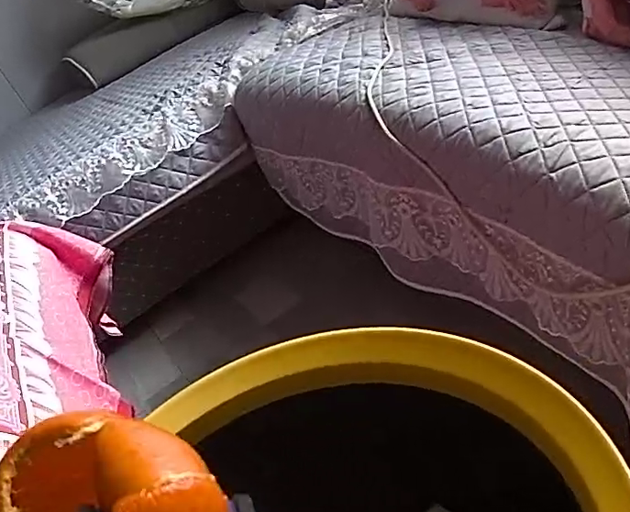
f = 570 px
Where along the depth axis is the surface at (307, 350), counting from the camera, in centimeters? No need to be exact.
29 centimeters
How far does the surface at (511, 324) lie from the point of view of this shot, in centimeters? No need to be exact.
76 centimeters
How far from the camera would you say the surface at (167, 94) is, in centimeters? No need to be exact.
118 centimeters
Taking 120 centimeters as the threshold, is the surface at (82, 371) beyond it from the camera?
No
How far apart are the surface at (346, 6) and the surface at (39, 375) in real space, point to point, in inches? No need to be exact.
47 inches
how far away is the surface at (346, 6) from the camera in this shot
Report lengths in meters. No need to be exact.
1.31 meters
